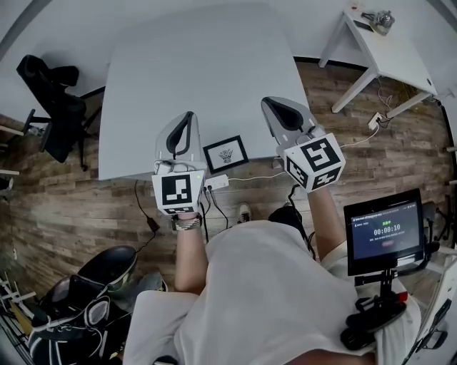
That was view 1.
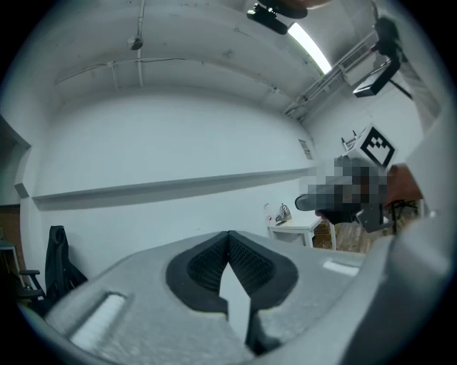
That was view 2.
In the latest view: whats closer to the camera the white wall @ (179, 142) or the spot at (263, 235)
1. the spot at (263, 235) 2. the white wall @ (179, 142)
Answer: 2
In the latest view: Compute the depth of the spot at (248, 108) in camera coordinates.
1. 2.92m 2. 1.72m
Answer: 2
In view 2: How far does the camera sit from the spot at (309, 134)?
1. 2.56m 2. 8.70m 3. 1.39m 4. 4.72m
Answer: 1
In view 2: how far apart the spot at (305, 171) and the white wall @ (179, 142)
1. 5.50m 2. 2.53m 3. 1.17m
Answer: 2
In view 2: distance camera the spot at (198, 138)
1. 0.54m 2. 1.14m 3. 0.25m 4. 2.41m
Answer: 2
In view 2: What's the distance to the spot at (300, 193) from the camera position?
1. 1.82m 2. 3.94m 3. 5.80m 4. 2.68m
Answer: 1
